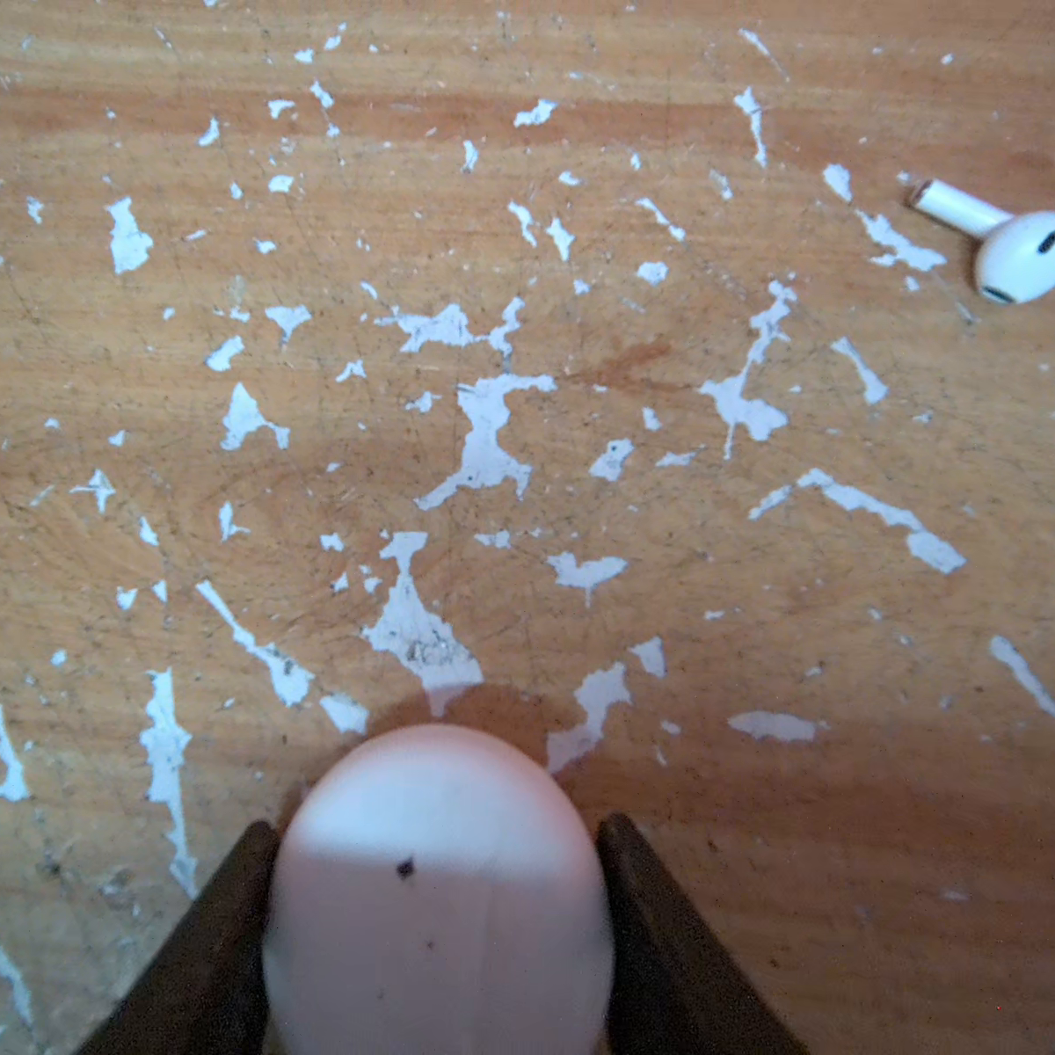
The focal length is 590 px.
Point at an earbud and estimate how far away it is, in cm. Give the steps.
Position in the image: (1031, 247)
Edge pixels: (978, 289), (1000, 208)
Span in pixels = √((1000 − 978)² + (289 − 208)²) = 84 px
True span ≈ 1.8 cm
Distance from the camera = focal length × true span / span in pixels = 590 × 1.8 / 84 = 12.6 cm
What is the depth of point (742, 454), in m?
0.119
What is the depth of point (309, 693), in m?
0.107
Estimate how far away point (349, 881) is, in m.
0.078
